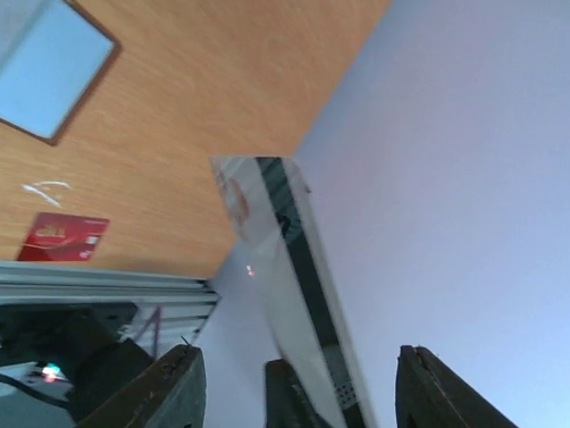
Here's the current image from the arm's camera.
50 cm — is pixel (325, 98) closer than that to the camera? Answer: no
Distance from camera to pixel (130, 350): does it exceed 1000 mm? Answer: no
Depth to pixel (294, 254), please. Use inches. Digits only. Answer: 5.5
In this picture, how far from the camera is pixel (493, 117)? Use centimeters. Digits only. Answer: 67.2
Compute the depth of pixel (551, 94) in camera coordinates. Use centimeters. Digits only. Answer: 64.6
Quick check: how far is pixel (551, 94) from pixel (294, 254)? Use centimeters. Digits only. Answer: 66.9
